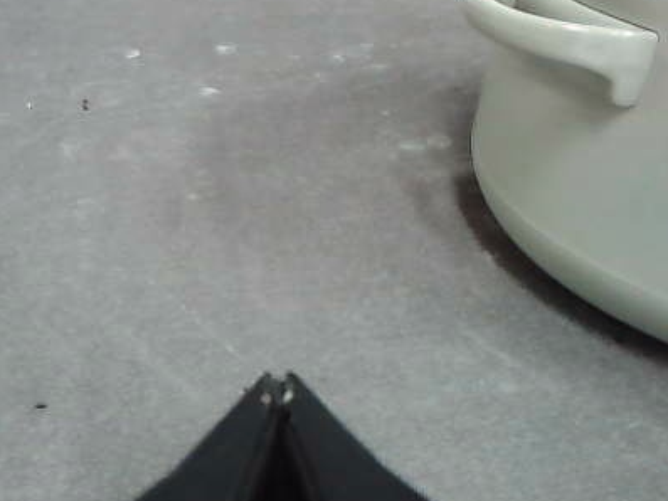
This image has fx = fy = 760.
Let me know the depth of pixel (x=207, y=426). Report lengths in cm. Tell me briefly.
It's roughly 26.5 centimetres from the lens.
Pixel (x=98, y=108): more than 20 centimetres from the lens or not? (yes/no)
yes
Estimate depth: pixel (x=527, y=379). Report lengths in cm. Tell me briefly.
29.2 centimetres or so.
What's the depth to pixel (x=389, y=321), in cm? Tell me briefly.
31.4 centimetres.
How much distance lies between pixel (x=98, y=108) and pixel (x=207, y=426), point to point, in cm? Tell me briefly.
Close to 26.5 centimetres.
I need to know: is pixel (x=537, y=120) nearer the camera than pixel (x=466, y=113) is? (yes/no)
yes
